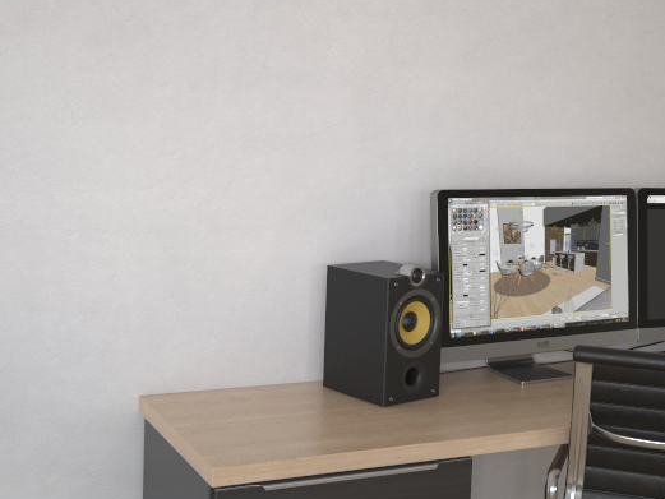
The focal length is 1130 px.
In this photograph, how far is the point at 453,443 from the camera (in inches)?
102

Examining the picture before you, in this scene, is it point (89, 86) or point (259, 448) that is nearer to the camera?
point (259, 448)

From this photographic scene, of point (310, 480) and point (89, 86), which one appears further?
point (89, 86)

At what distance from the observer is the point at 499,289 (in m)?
3.10

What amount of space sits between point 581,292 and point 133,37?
1445mm

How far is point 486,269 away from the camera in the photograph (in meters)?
3.08

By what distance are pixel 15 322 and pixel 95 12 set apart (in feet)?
2.51

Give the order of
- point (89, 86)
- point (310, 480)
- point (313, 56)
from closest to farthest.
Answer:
point (310, 480), point (89, 86), point (313, 56)

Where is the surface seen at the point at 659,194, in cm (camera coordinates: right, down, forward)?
(99, -17, 337)

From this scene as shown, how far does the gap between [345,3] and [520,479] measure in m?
1.51

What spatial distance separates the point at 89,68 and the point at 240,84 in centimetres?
38

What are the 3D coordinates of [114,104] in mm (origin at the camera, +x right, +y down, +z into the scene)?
(-531, -356, 2775)

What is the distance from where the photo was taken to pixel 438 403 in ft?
9.51

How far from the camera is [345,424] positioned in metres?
2.70

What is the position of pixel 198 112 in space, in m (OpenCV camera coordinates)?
(-0.34, -0.35, 2.86)

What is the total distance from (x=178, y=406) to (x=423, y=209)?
2.87 feet

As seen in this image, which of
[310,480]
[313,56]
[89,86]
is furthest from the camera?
[313,56]

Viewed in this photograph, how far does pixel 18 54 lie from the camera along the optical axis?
8.75 ft

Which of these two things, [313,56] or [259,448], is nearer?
[259,448]

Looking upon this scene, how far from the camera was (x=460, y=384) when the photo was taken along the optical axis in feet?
10.2

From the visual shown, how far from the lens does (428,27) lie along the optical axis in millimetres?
3093

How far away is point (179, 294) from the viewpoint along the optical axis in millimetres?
2910

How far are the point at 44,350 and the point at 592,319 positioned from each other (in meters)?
1.53
